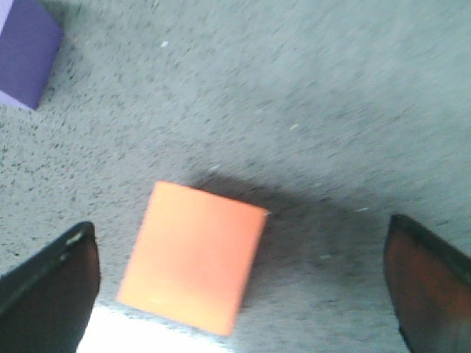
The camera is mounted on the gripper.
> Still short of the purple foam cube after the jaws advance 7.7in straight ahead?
Nope
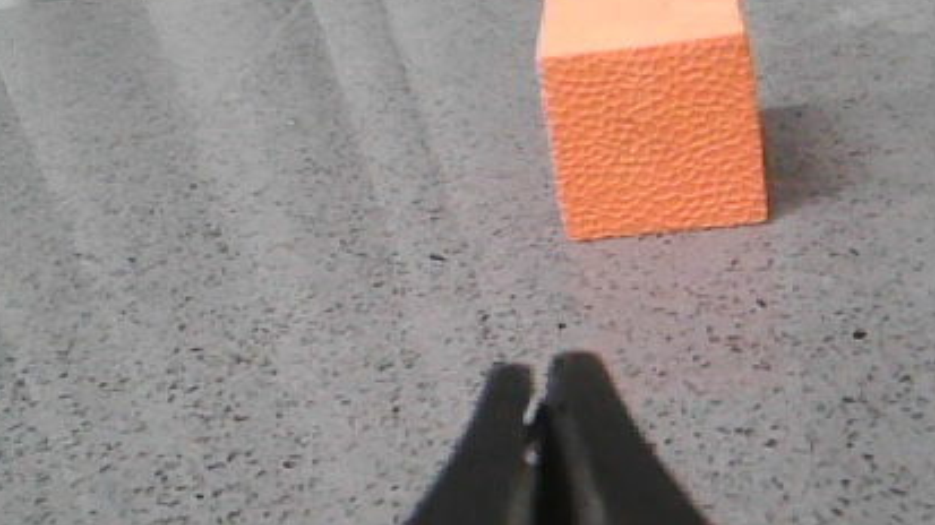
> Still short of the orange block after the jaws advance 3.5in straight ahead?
Yep
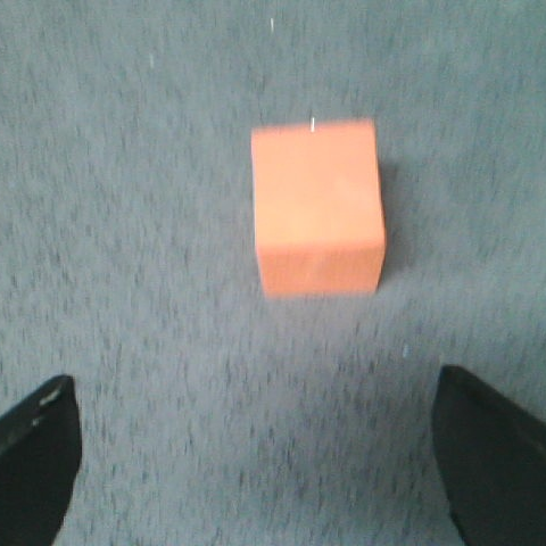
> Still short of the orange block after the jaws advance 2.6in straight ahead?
Yep
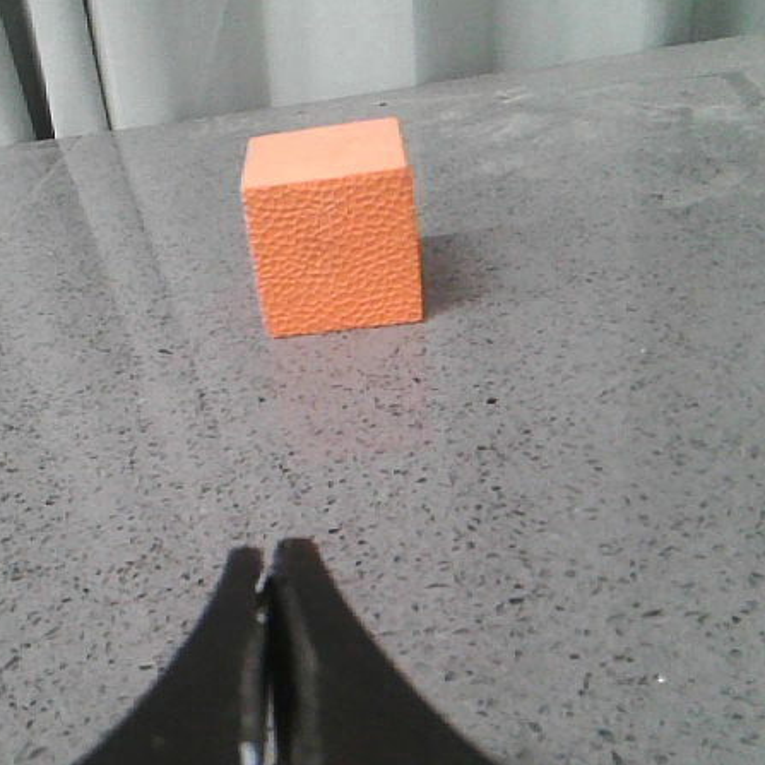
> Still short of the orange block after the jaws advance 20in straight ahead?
Nope
